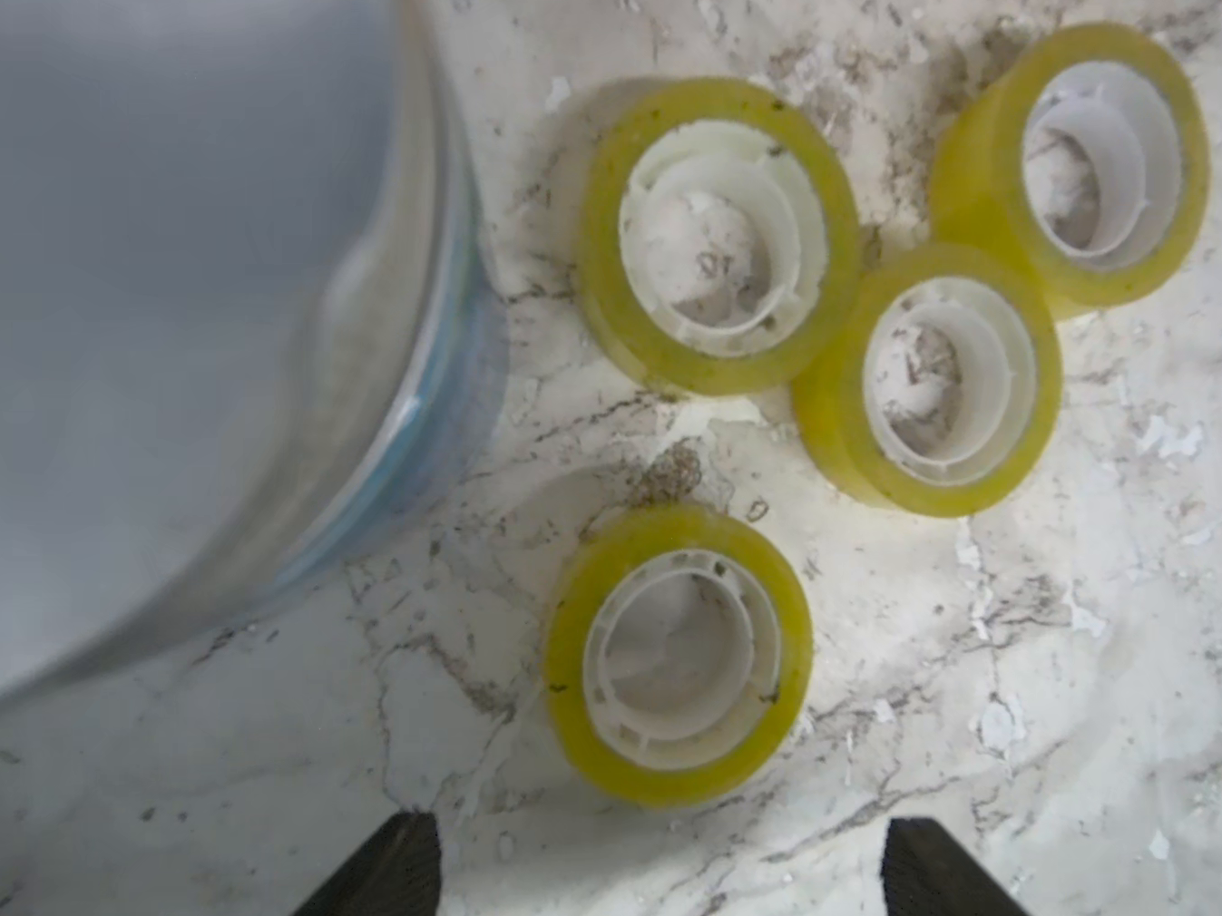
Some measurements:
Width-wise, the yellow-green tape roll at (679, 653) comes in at 5 centimeters.
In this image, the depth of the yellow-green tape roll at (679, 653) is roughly 12 centimeters.
